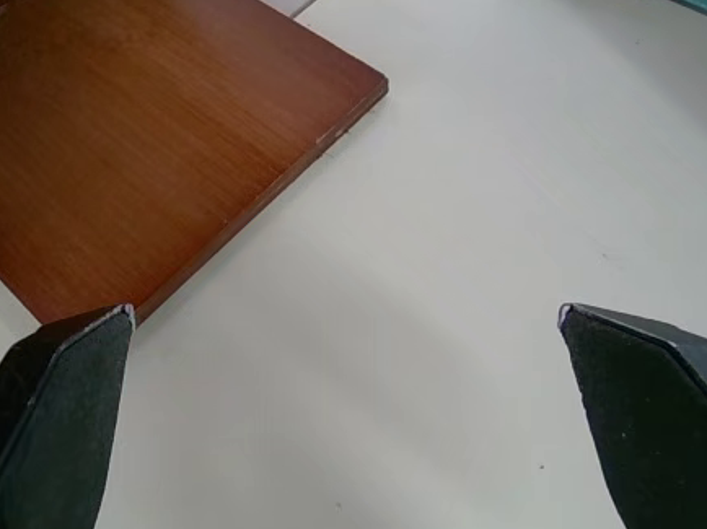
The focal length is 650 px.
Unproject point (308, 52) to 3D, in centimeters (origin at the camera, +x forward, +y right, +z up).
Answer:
(27.8, -2.0, 9.0)

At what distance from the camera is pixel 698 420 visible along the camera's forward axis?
0.239 feet

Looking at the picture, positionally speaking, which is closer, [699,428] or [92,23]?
[699,428]

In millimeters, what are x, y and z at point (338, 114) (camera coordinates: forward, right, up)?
(264, -7, 61)

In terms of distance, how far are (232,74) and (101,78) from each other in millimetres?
58

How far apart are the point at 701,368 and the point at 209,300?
186 mm

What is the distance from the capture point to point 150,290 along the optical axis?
0.224 m

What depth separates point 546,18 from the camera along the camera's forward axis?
11.78 inches

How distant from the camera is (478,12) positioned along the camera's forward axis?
30.3 cm

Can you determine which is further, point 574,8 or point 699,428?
point 574,8

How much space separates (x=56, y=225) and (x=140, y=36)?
102 mm

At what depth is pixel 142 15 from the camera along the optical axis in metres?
0.293

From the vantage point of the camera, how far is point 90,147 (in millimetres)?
259

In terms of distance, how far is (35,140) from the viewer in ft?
0.851

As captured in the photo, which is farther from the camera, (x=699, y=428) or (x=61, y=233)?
(x=61, y=233)

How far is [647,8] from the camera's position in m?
0.299

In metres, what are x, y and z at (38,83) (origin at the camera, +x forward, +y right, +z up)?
(0.274, -0.139, 0.080)

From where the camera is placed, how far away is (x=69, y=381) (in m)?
0.074

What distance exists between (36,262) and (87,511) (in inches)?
7.05

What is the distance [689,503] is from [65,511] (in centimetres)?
7.1

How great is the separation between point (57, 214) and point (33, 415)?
0.657 ft
